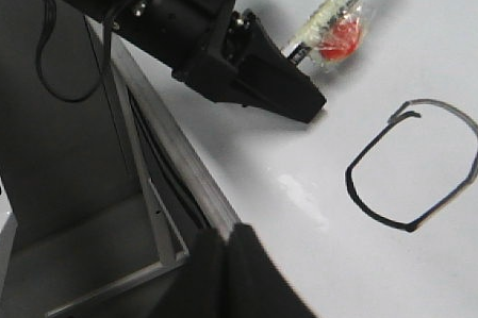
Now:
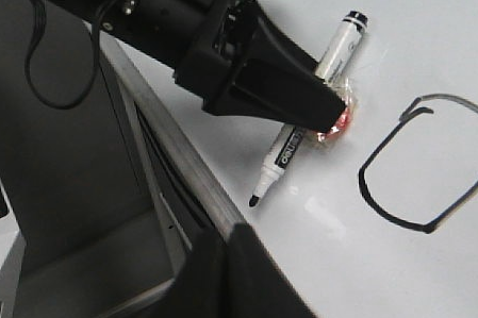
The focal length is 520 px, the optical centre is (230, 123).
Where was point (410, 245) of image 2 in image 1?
[392, 242]
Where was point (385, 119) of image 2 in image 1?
[374, 121]
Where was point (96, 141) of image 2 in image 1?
[87, 124]
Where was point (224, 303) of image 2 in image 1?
on the gripper
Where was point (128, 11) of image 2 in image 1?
moved
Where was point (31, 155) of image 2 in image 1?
[21, 135]
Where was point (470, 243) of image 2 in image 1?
[448, 242]
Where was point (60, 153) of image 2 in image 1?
[50, 134]
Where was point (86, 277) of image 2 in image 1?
[72, 257]
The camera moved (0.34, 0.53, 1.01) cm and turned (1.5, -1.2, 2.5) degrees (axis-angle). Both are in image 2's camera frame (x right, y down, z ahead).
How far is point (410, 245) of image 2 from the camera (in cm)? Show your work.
Same point in image 1: (392, 242)
Lens distortion: small
Without the rotation = (392, 242) rotated by (-1.5, 1.2, -2.5) degrees = (410, 250)
Parallax in y = 250 − 245 = 5 px, too small to triangulate
Depth by eye ≈ 27.9 cm
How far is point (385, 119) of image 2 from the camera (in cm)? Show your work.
Same point in image 1: (374, 121)
Lens distortion: small
Without the rotation = (374, 121) rotated by (-1.5, 1.2, -2.5) degrees = (386, 128)
Parallax in y = 128 − 119 = 9 px, too small to triangulate
Depth by eye ≈ 31.2 cm
